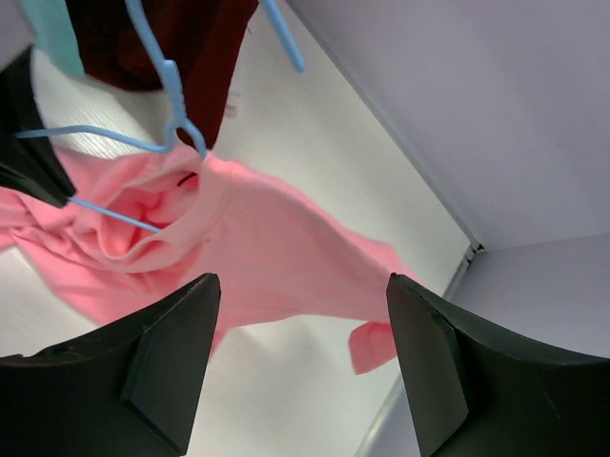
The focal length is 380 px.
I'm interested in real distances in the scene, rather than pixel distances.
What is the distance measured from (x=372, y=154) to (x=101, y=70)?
434mm

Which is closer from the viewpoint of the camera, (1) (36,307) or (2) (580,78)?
(1) (36,307)

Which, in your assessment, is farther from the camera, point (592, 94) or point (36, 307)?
point (592, 94)

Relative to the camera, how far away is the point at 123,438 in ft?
0.240

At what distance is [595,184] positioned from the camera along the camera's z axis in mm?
572

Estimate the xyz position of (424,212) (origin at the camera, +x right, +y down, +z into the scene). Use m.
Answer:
(0.232, -0.027, 0.709)

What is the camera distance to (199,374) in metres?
0.121

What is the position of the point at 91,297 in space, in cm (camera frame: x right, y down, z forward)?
(-22.5, 7.6, 40.0)

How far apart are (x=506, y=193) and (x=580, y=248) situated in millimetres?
147

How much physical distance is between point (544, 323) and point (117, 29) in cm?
71.6

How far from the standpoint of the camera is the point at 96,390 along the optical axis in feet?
0.206

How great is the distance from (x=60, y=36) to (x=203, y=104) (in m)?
0.132

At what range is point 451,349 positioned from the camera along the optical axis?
0.268 feet

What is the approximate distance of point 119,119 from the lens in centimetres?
46.8

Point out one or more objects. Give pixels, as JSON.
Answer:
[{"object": "t-shirt", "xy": [277, 248]}, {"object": "hanger", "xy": [172, 80]}]

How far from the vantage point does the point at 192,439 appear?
0.440 metres

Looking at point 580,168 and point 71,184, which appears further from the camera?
point 580,168

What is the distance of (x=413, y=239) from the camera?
68.1 centimetres
